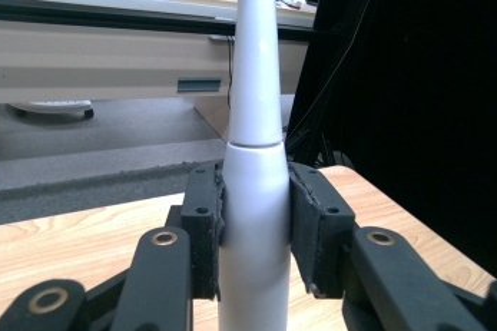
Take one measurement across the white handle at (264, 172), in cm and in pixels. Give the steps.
Physical span ≈ 2.0 cm
Edges: (223, 171), (287, 173)
Span in the image = √((287 - 223)² + (173 - 171)²) = 64 px
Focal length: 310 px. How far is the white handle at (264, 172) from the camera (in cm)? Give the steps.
Depth = focal length · physical span / span in the image = 310 · 2.0 / 64 = 9.7 cm
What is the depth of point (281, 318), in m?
0.109
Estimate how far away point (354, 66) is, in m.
1.193
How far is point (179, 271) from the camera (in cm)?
6.0
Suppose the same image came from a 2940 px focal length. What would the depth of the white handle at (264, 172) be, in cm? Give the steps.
Depth = focal length · physical span / span in the image = 2940 · 2.0 / 64 = 91.9 cm
